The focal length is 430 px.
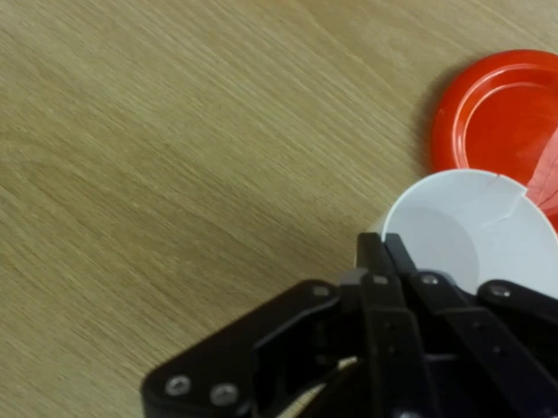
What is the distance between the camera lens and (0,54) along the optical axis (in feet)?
0.878

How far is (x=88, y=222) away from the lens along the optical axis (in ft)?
0.844

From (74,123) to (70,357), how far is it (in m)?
0.136

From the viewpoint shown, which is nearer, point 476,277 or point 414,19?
point 476,277

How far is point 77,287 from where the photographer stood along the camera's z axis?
0.252m

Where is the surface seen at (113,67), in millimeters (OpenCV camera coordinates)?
(-101, -87, 270)

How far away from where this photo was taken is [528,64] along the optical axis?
10.72 inches

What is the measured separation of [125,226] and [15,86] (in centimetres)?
10.7

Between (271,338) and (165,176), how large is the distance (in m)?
0.183

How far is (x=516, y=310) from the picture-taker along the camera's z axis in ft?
0.356

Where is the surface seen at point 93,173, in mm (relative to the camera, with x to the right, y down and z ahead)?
(-109, -21, 261)

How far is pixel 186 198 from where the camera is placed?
0.262 metres

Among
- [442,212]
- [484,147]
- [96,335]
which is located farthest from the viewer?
[484,147]

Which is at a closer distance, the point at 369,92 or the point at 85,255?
the point at 85,255

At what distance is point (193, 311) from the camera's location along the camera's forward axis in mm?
254

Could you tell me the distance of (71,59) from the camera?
0.269 m

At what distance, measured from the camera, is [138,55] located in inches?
10.71

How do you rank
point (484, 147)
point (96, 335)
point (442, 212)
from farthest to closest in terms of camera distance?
1. point (484, 147)
2. point (96, 335)
3. point (442, 212)

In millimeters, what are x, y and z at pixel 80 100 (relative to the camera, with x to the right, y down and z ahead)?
(-119, -65, 266)

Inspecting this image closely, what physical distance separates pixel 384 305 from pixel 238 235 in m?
0.162

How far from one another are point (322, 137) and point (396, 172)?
0.053m

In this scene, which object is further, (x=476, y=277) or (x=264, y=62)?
(x=264, y=62)

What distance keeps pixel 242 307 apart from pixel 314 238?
0.196 feet
